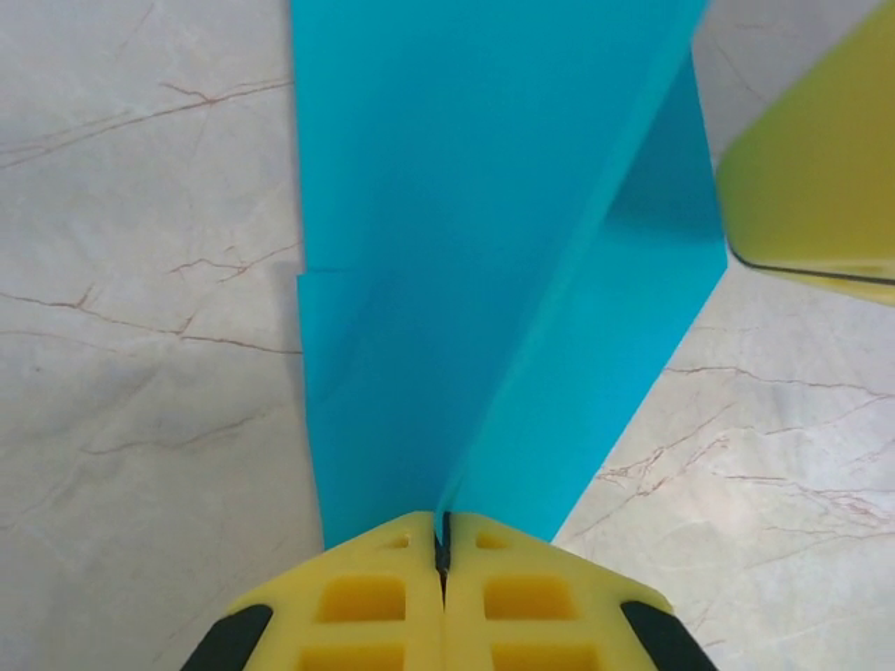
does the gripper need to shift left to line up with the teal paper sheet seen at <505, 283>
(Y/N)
N
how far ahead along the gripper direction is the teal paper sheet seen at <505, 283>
Approx. 3.2 centimeters.
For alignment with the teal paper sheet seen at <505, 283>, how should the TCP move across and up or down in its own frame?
1.2 centimeters right / 3.5 centimeters up.
